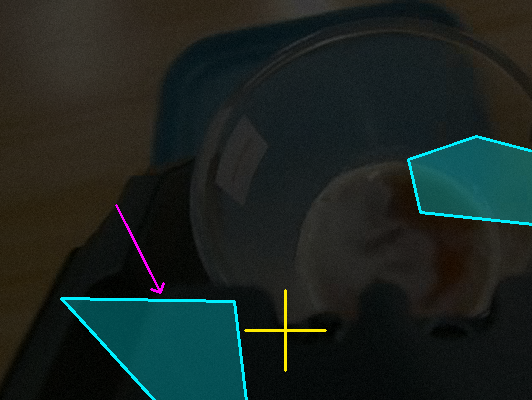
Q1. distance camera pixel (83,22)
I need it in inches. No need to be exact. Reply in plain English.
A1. By my estimate, pixel (83,22) is 14 inches from the camera.

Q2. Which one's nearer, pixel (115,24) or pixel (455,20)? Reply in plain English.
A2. Depth-wise, of pixel (115,24) and pixel (455,20), the nearer is pixel (455,20).

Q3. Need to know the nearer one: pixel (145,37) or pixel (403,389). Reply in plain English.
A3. Depth-wise, of pixel (145,37) and pixel (403,389), the nearer is pixel (403,389).

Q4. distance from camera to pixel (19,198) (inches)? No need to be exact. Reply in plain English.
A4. The estimated depth of pixel (19,198) from the camera is 12 inches.

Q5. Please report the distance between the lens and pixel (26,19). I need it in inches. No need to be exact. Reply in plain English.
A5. Looking through the camera, pixel (26,19) is about 15 inches away.

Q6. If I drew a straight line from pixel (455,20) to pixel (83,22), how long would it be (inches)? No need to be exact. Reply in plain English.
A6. distance from pixel (455,20) to pixel (83,22) is roughly 10 inches

